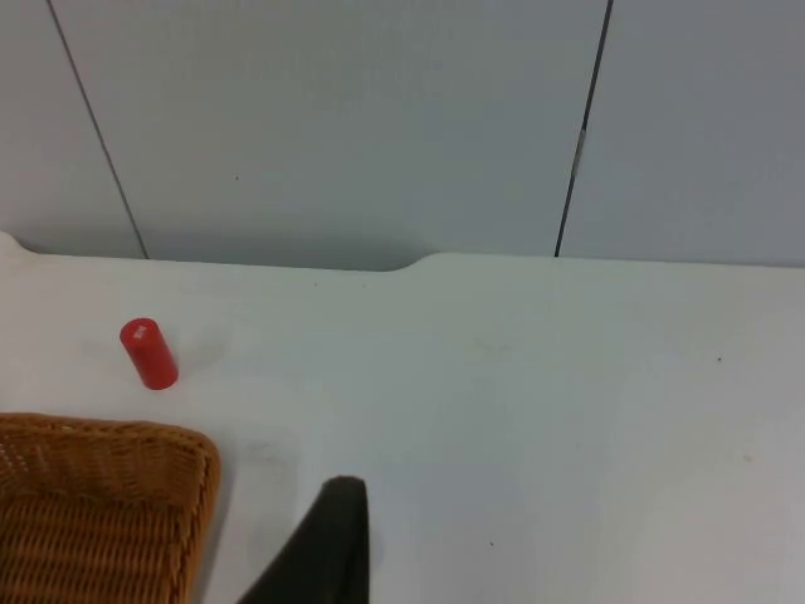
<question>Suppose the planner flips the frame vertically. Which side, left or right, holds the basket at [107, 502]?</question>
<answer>Left.</answer>
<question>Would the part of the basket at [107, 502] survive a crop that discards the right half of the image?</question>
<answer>Yes.</answer>
